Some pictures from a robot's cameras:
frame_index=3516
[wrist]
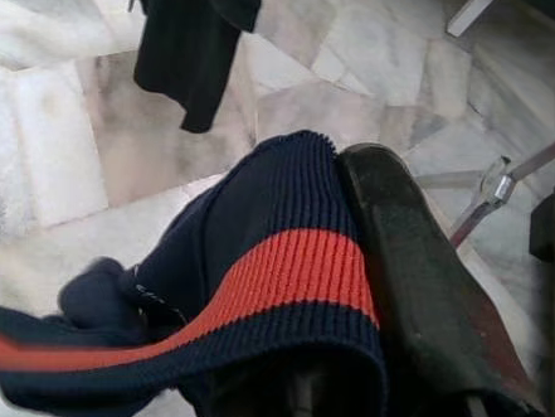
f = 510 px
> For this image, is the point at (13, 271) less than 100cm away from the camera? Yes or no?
Yes.
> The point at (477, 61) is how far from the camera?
About 143.6cm.
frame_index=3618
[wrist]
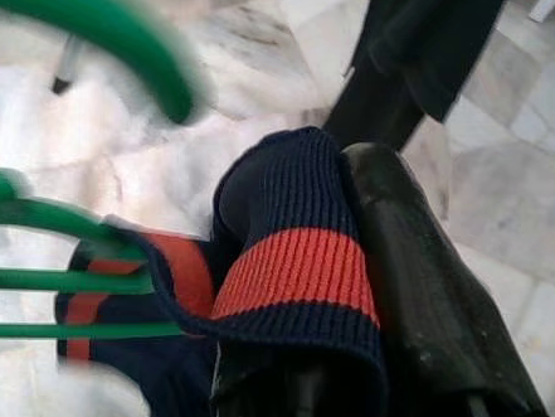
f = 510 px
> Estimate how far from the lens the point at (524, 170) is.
About 112.2cm.
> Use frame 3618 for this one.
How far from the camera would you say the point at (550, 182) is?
About 111.9cm.
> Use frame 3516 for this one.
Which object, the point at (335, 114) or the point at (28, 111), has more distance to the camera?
The point at (335, 114).
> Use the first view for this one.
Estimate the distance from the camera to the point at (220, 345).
About 8.8cm.
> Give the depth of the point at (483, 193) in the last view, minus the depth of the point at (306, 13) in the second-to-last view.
-19.5cm.
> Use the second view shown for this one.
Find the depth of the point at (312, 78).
About 114.3cm.
